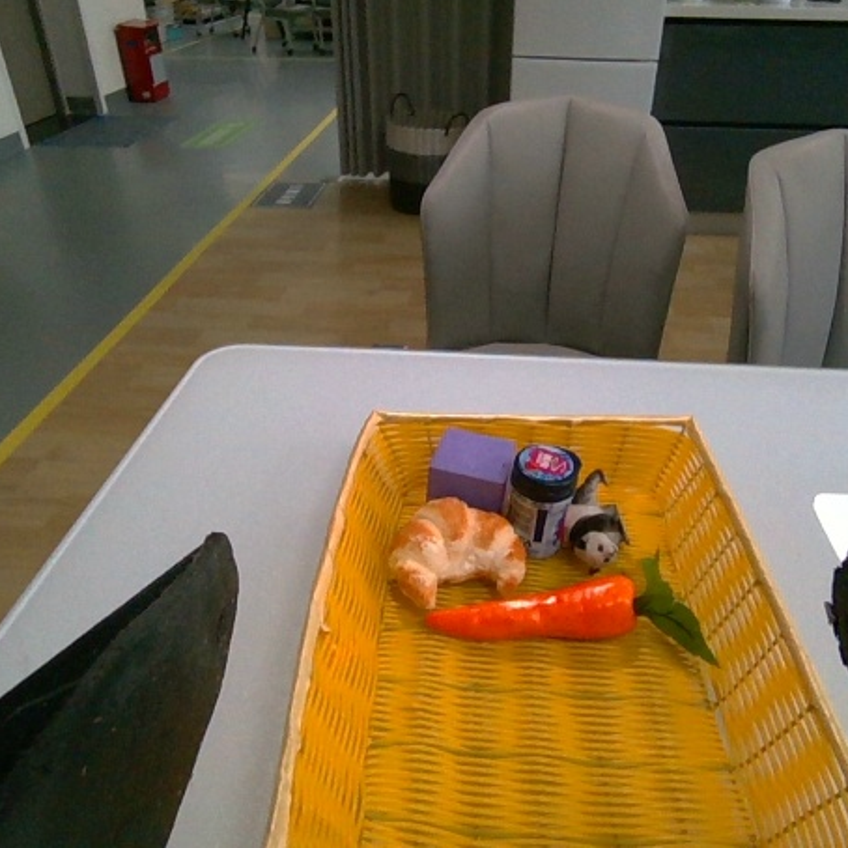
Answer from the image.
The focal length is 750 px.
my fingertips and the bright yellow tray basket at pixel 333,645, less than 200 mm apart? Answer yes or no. no
